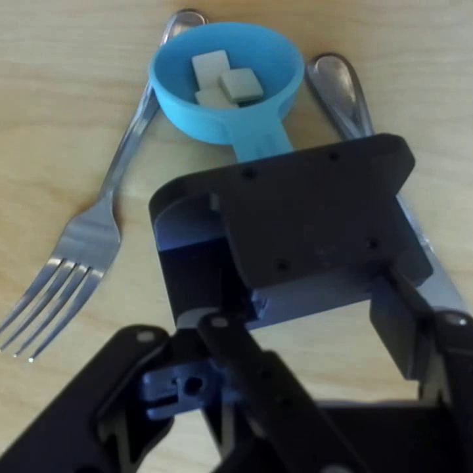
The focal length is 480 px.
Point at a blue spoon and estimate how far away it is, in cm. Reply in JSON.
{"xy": [225, 125], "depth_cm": 19.7}
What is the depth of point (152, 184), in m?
0.23
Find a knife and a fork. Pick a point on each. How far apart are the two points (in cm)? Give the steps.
Knife: at (344, 98), depth ≈ 25.1 cm
Fork: at (88, 240), depth ≈ 21.7 cm
Gap in the image plane ≈ 14.4 cm
Depth gap = 25.1 - 21.7 = 3.4 cm
Distance = √(gap in the image plane² + depth gap²) = √(14.4² + 3.4²) = 14.8 cm
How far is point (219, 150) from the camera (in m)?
0.24
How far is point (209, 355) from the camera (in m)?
0.12
